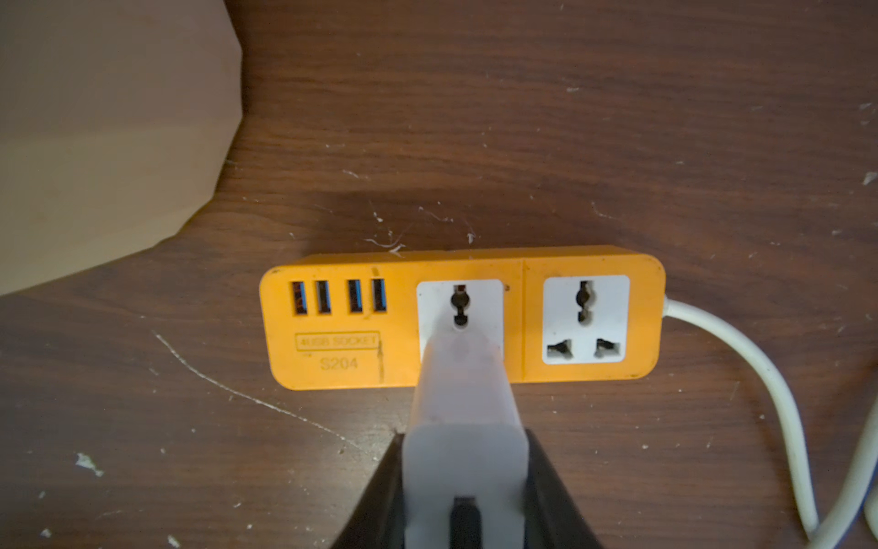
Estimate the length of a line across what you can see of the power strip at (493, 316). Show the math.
Physical span ≈ 15.7 cm
Edges: (264, 323), (662, 311)
Span in the image = √((662 − 264)² + (323 − 311)²) = 398 px
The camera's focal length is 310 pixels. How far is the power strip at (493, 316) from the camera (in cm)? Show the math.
Distance = focal length × physical span / span in the image = 310 × 15.7 / 398 = 12.2 cm
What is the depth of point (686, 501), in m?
0.170
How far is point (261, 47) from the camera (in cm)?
13.7
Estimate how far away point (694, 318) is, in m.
0.140
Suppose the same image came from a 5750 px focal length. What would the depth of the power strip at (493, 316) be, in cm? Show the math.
Distance = focal length × physical span / span in the image = 5750 × 15.7 / 398 = 226.8 cm
